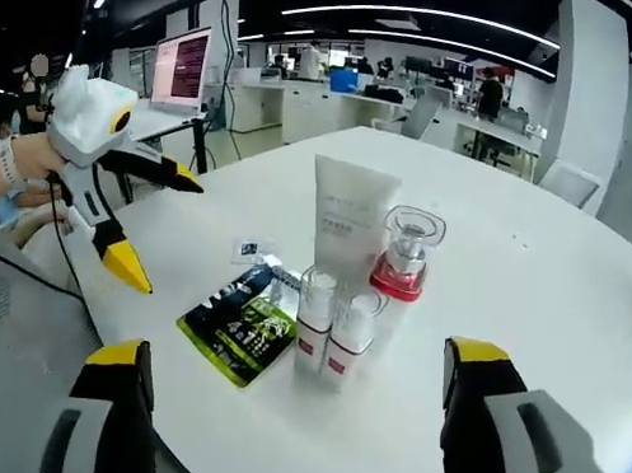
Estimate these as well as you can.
A string stretched from the spot at (323, 109) to the spot at (528, 253) would measure 249.9 cm.
Out of the spot at (96, 234) and the spot at (290, 201), closest to the camera is the spot at (96, 234).
The camera depth at the spot at (345, 234) is 18.5 cm.
Checking the spot at (143, 390) against the spot at (323, 109), the one with less depth is the spot at (143, 390).
The spot at (528, 253) sits 41.4 cm from the camera.
